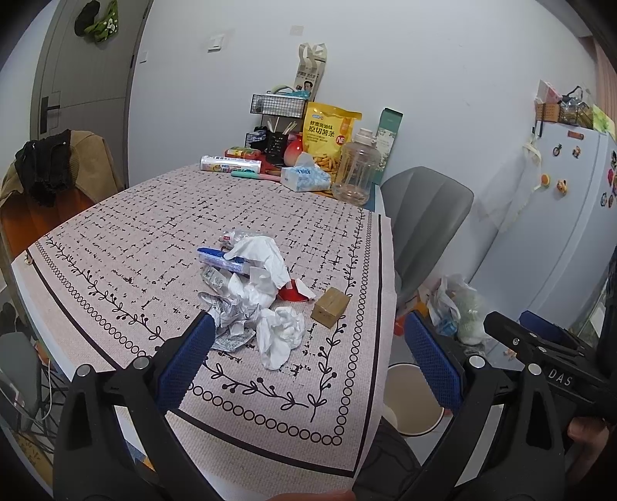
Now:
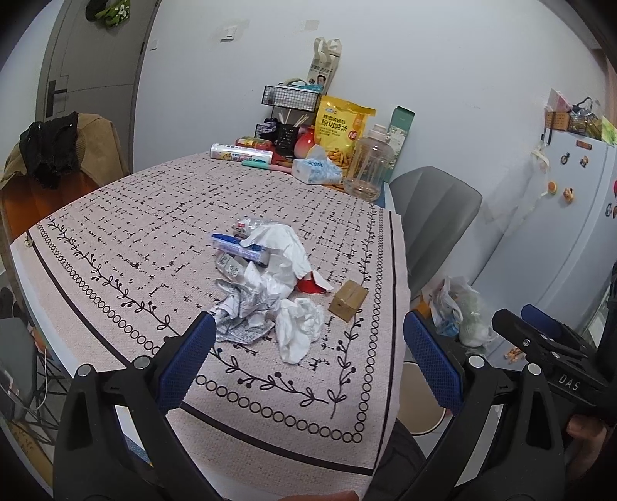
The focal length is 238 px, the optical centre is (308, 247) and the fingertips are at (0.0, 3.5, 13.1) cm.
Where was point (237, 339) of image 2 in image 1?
[221, 347]
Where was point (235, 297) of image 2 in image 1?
[217, 309]
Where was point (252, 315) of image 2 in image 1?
[232, 324]
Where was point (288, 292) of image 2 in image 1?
[270, 302]
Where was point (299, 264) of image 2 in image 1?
[278, 275]
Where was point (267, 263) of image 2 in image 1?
[249, 274]
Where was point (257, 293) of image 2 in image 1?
[235, 304]
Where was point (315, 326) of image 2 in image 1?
[296, 333]
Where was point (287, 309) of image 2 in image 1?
[266, 318]
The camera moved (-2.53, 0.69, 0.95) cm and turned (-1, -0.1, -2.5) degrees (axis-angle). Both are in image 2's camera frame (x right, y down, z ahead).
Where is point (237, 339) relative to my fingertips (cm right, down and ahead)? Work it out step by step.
Same point in image 1: (221, 347)
Lens distortion: too large to triangulate
Depth by eye ≈ 21.4 cm
Right of the camera ≈ -7.0 cm
Down from the camera ≈ 9.1 cm
From the fingertips = (right, down, depth) − fingertips = (-7.0, 9.1, 21.4) − (0.0, 3.5, 13.1) = (-7.0, 5.6, 8.3) cm
Is that point where the fingertips would close? no
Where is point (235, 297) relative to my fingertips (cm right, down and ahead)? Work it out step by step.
Same point in image 1: (217, 309)
Lens distortion: too large to triangulate
Depth by eye ≈ 20.8 cm
Right of the camera ≈ -6.7 cm
Down from the camera ≈ 4.6 cm
From the fingertips = (right, down, depth) − fingertips = (-6.7, 4.6, 20.8) − (0.0, 3.5, 13.1) = (-6.7, 1.1, 7.7) cm
Is that point where the fingertips would close? no
